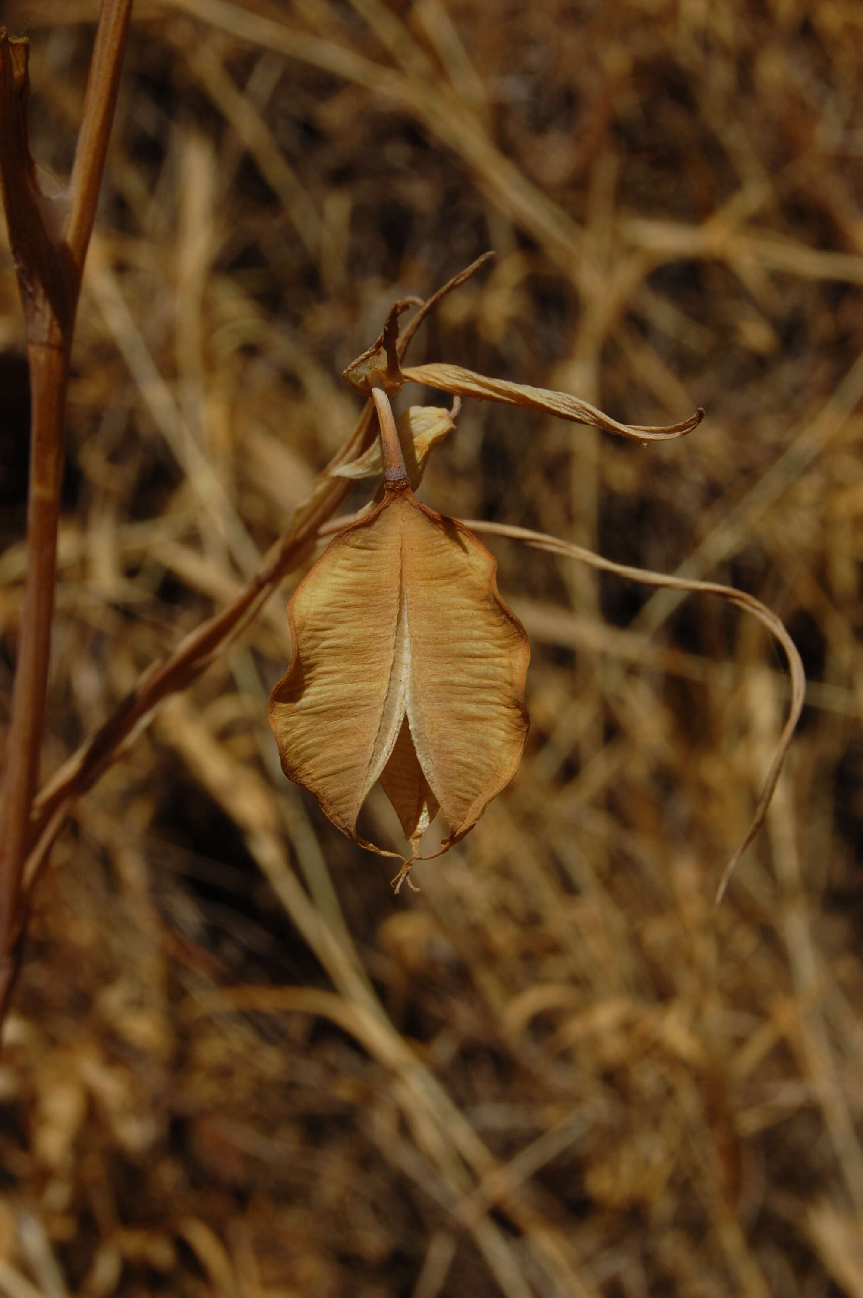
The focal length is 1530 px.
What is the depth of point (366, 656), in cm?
11.6
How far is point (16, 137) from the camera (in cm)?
12.0
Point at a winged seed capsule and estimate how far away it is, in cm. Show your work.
Position in the image: (402, 667)
Edges: (375, 387), (402, 877)
Apparent span = √((402 - 375)² + (877 - 387)²) = 491 px
Physical span ≈ 3.7 cm
Distance from the camera = focal length × physical span / apparent span = 1530 × 3.7 / 491 = 11.5 cm
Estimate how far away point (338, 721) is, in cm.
11.7
